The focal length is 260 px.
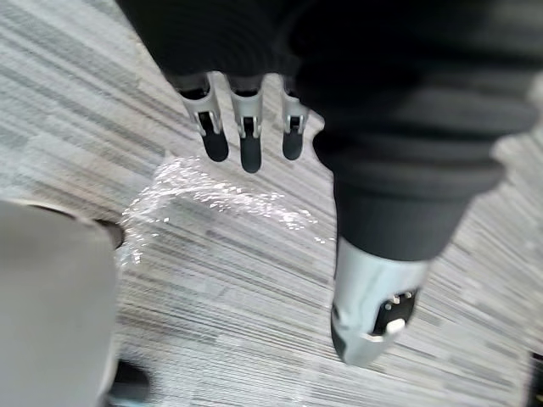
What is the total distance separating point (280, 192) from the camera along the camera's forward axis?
639 millimetres

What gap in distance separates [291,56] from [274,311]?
643 mm

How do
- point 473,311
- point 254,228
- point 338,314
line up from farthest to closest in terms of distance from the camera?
point 473,311 → point 254,228 → point 338,314

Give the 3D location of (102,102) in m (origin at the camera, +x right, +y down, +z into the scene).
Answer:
(-0.328, -0.198, 0.471)

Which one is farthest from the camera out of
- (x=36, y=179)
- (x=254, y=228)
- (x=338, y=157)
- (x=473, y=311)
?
(x=473, y=311)

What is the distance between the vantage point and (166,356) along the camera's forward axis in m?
0.527

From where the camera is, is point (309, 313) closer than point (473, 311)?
Yes

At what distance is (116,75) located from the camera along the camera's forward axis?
1.576ft

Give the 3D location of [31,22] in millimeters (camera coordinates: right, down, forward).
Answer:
(-425, -319, 424)

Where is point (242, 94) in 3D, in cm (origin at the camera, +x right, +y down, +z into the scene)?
(-2.1, -6.4, 14.3)

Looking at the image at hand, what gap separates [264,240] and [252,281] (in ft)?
0.337

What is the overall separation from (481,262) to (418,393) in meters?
0.586

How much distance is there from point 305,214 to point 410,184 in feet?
2.035

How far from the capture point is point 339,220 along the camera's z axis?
2.88 inches

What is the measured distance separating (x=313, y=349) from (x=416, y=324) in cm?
42.3

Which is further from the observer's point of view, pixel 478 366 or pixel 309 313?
pixel 478 366

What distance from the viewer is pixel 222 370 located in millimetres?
580

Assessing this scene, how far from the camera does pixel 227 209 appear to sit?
0.579 metres

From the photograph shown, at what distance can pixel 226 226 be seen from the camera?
579 mm

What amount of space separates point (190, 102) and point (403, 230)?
122mm

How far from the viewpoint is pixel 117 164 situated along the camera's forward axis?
19.00 inches

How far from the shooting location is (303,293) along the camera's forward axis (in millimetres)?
676

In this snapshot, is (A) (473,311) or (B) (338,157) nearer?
(B) (338,157)
